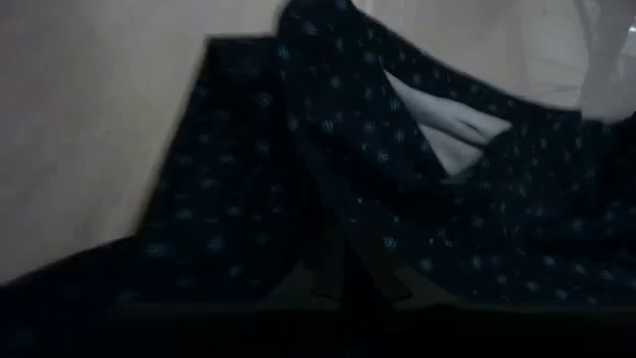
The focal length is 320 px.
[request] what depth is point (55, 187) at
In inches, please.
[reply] 5.1 inches
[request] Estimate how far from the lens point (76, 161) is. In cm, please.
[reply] 13.5 centimetres
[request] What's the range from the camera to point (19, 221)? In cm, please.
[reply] 12.2 centimetres
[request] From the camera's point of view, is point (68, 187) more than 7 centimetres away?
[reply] yes
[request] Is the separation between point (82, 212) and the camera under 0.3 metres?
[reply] yes
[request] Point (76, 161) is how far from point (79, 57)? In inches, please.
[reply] 2.0 inches
